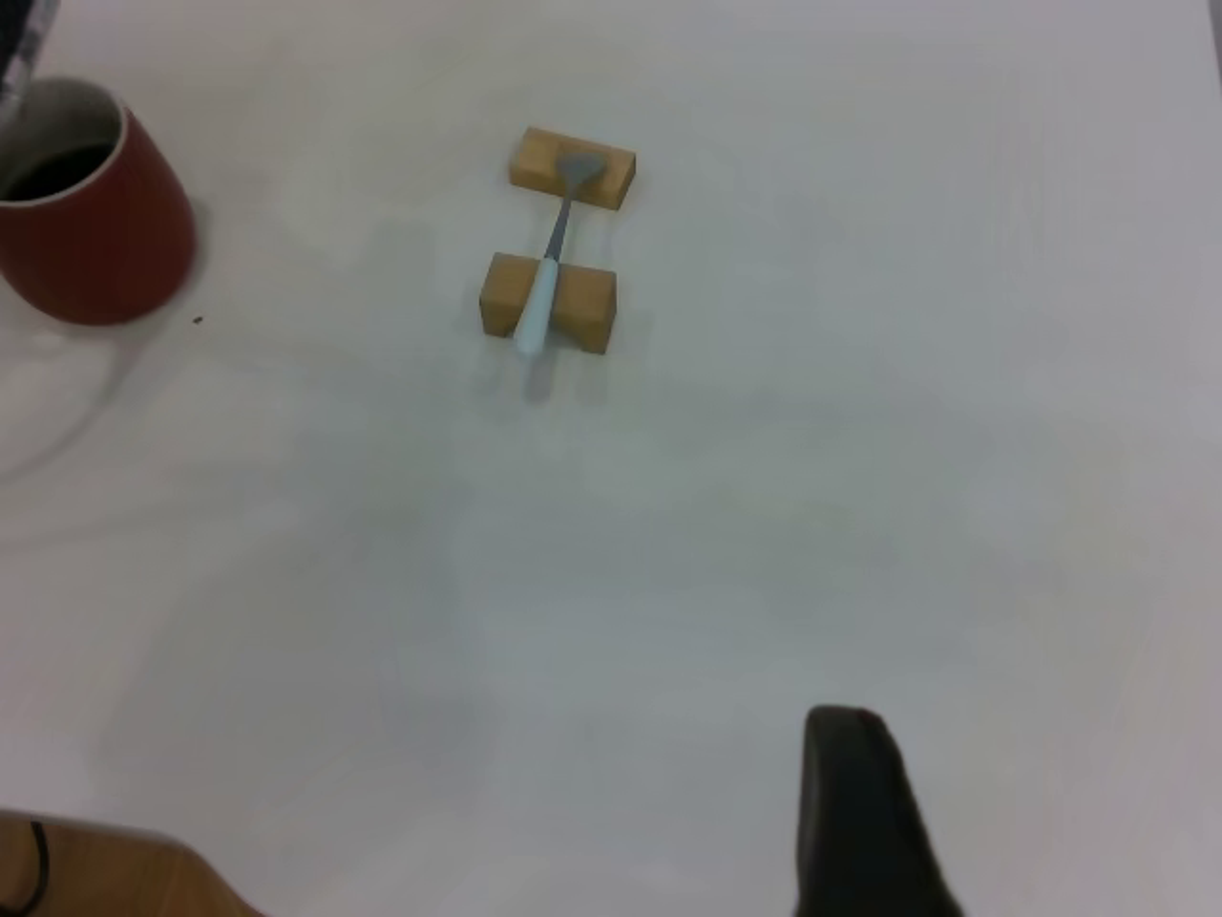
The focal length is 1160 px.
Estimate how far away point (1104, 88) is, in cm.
64.0
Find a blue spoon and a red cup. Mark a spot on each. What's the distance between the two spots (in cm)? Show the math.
Blue spoon: at (543, 291), depth ≈ 52.8 cm
Red cup: at (96, 224), depth ≈ 51.1 cm
Difference across the image ≈ 19.5 cm
Depth difference = 52.8 - 51.1 = 1.7 cm
Distance = √(difference across the image² + depth difference²) = √(19.5² + 1.7²) = 19.6 cm
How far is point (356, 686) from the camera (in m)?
0.469
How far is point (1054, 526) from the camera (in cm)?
50.4
